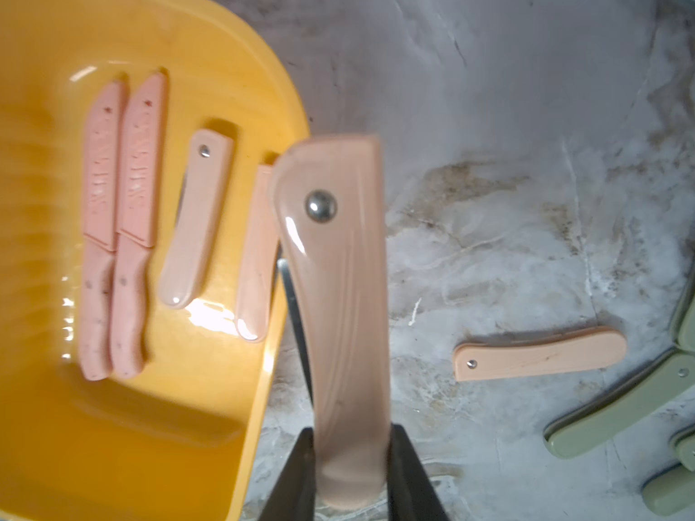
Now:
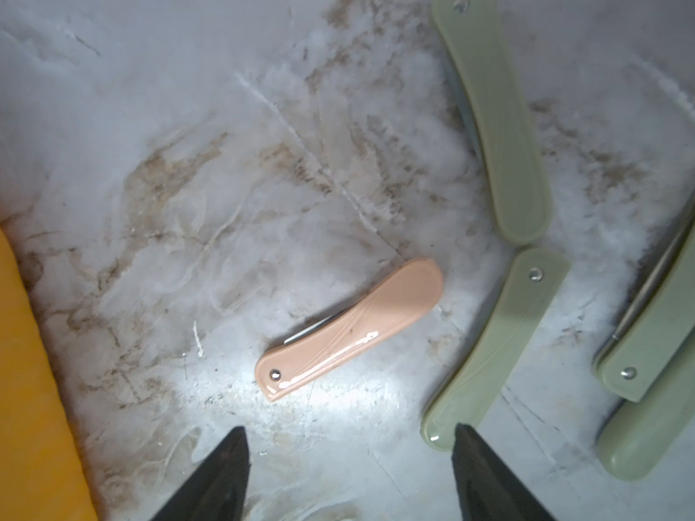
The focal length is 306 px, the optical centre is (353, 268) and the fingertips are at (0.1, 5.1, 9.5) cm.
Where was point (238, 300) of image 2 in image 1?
[463, 298]
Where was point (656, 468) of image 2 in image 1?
[676, 513]
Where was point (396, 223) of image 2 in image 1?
[607, 296]
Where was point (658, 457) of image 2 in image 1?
[682, 508]
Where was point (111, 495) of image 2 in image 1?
[273, 396]
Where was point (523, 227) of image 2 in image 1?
out of view
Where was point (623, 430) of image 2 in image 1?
[672, 485]
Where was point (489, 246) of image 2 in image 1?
[655, 339]
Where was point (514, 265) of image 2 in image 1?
[670, 360]
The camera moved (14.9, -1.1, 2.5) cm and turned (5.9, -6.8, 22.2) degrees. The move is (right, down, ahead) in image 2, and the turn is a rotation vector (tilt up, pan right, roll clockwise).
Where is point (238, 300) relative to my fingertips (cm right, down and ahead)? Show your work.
Same point in image 1: (463, 298)
Lens distortion: small
Without the rotation = (463, 298) rotated by (-5.9, 6.8, -22.2) degrees = (516, 278)
Disparity in x = 516 - 238 = 278 px
Pixels from centre = 516 - 353 = 163 px
Depth = (focal length * move right - pixels from centre * move ahead) / disparity = (306 * 14.9 - 163 * 2.5) / 278 = (4559.4 - 407.5) / 278 = 4151.9 / 278 = 14.9 cm
Right of the camera = (x - centre x) * depth / focal length = (238 - 353) * 14.9 / 306 = -5.6 cm
Down from the camera = (y - centre y) * depth / focal length = (300 - 268) * 14.9 / 306 = 1.6 cm
From the fingertips = (right, down, depth) - fingertips = (-5.6, 1.6, 14.9) - (0.1, 5.1, 9.5) = (-5.7, -3.5, 5.4) cm
Between the fingers? no
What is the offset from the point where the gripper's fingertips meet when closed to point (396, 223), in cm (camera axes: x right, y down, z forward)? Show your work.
Same point in image 1: (607, 296)
Lens distortion: small
Without the rotation = (607, 296) rotated by (-5.9, 6.8, -22.2) degrees = (671, 215)
Disparity in x = 671 - 396 = 275 px
Pixels from centre = 671 - 353 = 318 px
Depth = (focal length * move right - pixels from centre * move ahead) / disparity = (306 * 14.9 - 318 * 2.5) / 275 = (4559.4 - 795) / 275 = 3764.4 / 275 = 13.7 cm
Right of the camera = (x - centre x) * depth / focal length = (396 - 353) * 13.7 / 306 = 1.9 cm
Down from the camera = (y - centre y) * depth / focal length = (223 - 268) * 13.7 / 306 = -2.0 cm
From the fingertips = (right, down, depth) - fingertips = (1.9, -2.0, 13.7) - (0.1, 5.1, 9.5) = (1.8, -7.1, 4.2) cm
Between the fingers? no
